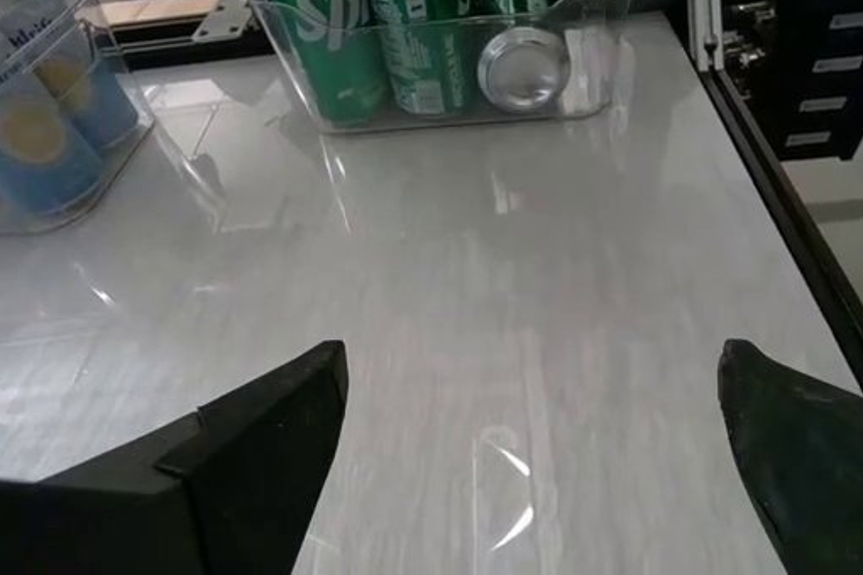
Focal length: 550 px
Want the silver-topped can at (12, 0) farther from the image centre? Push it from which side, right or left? right
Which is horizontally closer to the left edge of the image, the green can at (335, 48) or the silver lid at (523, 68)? the green can
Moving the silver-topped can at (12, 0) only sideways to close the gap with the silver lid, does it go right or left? right
